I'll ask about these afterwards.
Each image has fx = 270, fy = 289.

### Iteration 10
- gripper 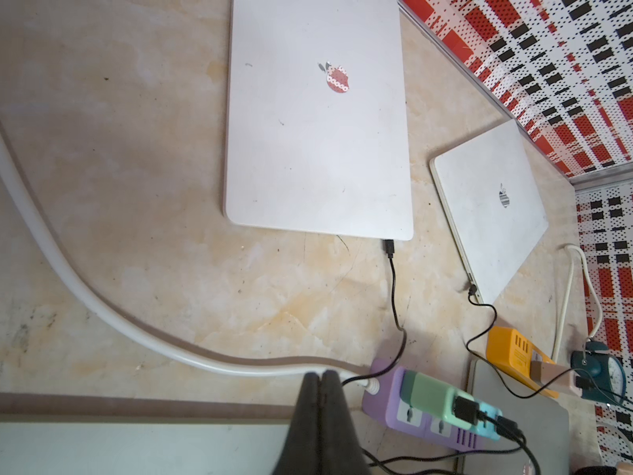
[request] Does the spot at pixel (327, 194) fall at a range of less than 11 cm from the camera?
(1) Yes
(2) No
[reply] (2)
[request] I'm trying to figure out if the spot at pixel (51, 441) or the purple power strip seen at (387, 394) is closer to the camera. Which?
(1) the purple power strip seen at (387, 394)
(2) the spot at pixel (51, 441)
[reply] (2)

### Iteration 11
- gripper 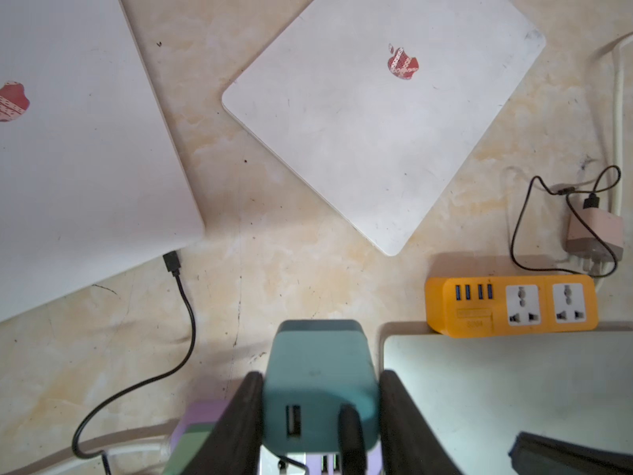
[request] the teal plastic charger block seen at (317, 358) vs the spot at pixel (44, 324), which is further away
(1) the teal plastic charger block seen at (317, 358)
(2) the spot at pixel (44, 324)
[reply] (2)
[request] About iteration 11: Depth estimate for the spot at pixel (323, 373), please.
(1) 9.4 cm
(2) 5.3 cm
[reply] (1)

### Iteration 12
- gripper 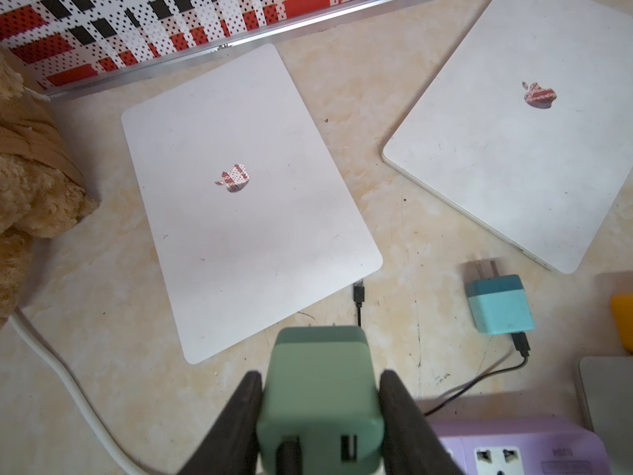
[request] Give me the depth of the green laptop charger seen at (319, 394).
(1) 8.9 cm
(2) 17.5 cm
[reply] (1)
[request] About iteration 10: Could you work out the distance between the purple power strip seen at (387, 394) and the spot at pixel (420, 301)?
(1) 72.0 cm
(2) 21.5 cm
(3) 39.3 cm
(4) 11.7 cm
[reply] (4)
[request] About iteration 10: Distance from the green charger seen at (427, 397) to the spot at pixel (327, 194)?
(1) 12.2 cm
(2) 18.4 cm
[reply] (2)
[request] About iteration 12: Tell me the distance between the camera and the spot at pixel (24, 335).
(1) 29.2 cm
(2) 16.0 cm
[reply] (1)
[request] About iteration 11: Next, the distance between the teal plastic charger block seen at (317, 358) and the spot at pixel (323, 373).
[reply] 0.8 cm.
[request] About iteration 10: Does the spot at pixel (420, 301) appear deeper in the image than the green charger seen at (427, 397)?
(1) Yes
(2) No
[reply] (1)
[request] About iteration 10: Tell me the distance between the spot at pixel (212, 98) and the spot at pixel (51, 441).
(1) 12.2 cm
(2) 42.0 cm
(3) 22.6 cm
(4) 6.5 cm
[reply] (3)
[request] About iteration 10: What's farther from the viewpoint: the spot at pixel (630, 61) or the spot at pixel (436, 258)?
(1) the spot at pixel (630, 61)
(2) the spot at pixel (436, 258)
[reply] (1)
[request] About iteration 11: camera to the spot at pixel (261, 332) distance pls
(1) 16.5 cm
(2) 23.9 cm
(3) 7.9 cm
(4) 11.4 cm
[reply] (2)
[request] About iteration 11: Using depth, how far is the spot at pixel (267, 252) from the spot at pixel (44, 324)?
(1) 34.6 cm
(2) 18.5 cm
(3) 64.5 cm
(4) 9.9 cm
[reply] (2)
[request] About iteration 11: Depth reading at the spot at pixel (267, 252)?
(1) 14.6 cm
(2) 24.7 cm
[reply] (2)
